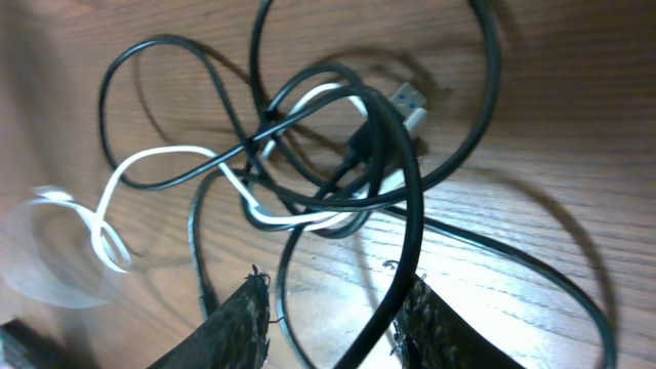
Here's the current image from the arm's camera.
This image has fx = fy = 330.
Quick one: depth of the spot at pixel (172, 160) (meters)?
=> 0.242 meters
Quick one: depth of the spot at pixel (284, 254) (meters)?
=> 0.205 meters
Quick one: depth of the spot at pixel (261, 41) (meters)?
=> 0.184 meters
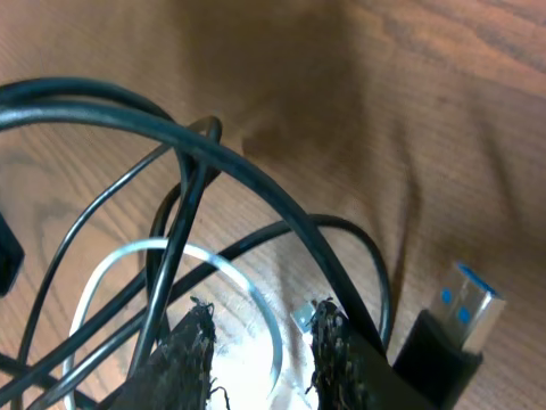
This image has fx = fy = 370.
Quick one: depth of the spot at pixel (323, 33) (meters)?
=> 0.208 meters
Quick one: depth of the spot at pixel (454, 19) (meters)?
=> 0.181 meters
Quick one: depth of the spot at pixel (54, 260) (meters)?
=> 0.262 meters
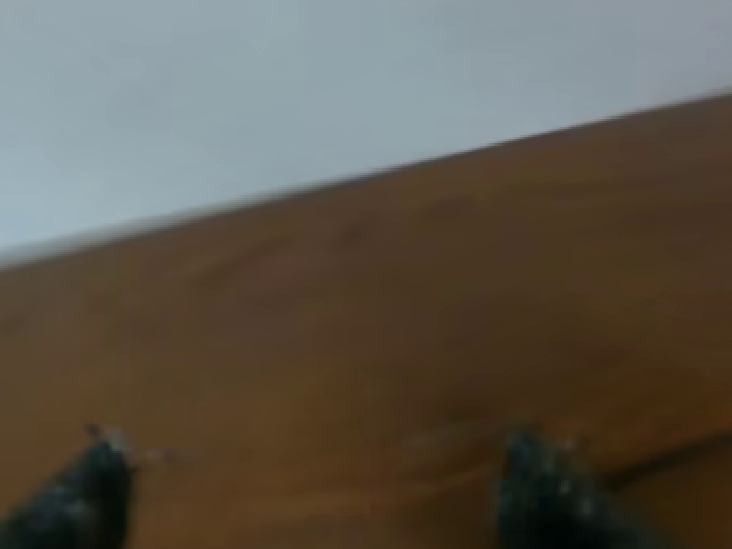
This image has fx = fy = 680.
Quick one: depth of the spot at pixel (706, 312) (meters)?
=> 0.503 meters
Quick one: depth of the spot at pixel (40, 358) (meters)?
=> 0.566 meters
Quick one: depth of the spot at pixel (271, 173) (meters)?
=> 0.667 meters
